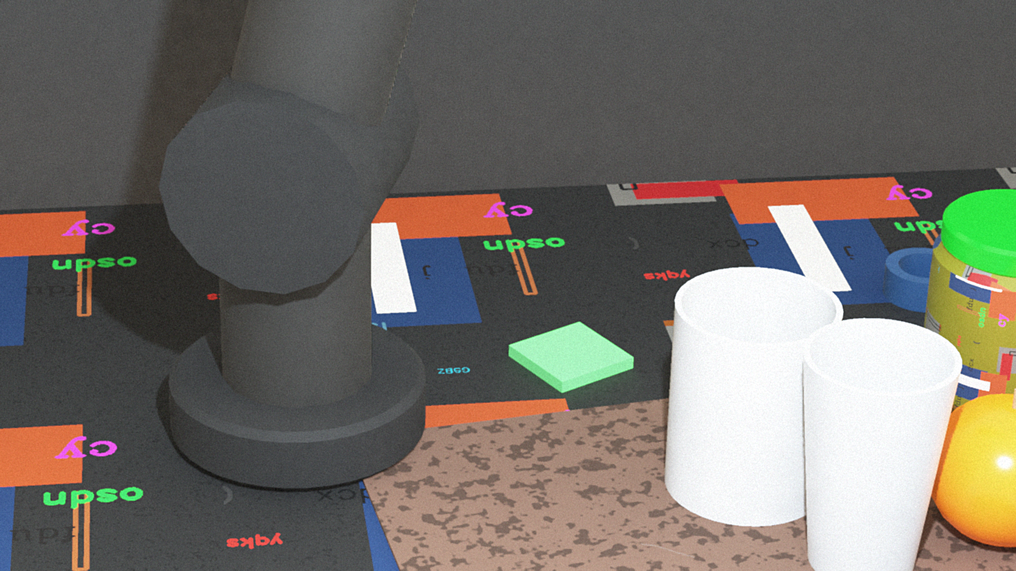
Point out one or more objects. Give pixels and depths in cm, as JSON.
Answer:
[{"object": "mug", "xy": [742, 393], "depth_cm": 121.4}]

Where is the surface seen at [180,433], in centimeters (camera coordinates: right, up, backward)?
(-17.0, -7.7, -128.7)

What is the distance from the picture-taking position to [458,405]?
1352mm

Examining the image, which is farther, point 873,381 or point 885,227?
point 885,227

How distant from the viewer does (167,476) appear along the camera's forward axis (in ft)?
4.21

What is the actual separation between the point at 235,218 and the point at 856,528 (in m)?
0.34

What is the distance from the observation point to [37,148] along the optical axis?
5.525 ft

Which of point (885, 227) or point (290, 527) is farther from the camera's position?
point (885, 227)

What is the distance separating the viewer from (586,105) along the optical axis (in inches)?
68.02

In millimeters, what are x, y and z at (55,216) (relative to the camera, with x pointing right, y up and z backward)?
(-281, 43, -1547)

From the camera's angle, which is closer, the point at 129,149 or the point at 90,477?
the point at 90,477

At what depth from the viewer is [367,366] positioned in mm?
1294

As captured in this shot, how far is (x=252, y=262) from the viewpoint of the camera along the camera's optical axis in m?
1.22

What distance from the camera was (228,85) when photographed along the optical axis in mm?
1213

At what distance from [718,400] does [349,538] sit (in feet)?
0.64

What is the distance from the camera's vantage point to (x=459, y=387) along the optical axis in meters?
1.37

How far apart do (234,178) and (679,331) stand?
231 mm

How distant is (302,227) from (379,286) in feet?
0.89
